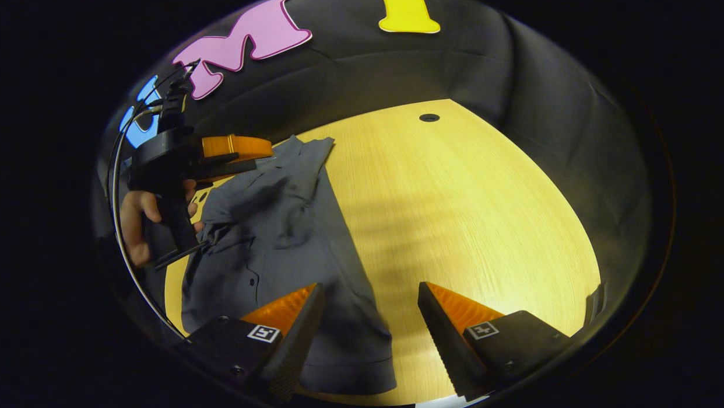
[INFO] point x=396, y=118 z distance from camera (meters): 0.475
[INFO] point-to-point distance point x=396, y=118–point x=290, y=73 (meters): 0.330
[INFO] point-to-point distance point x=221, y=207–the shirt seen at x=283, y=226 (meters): 0.221
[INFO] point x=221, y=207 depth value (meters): 0.353
